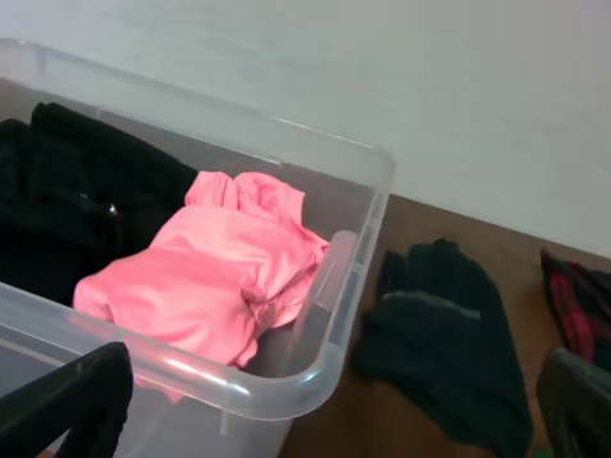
Looking through the camera, the dark cloth at (59, 192) is about 308 mm away.
For the fingers to line up with the dark cloth at (59, 192), the hand should shift 208 mm to the left.
Distance from the fingertips to the dark garment at (434, 347): 236 mm.
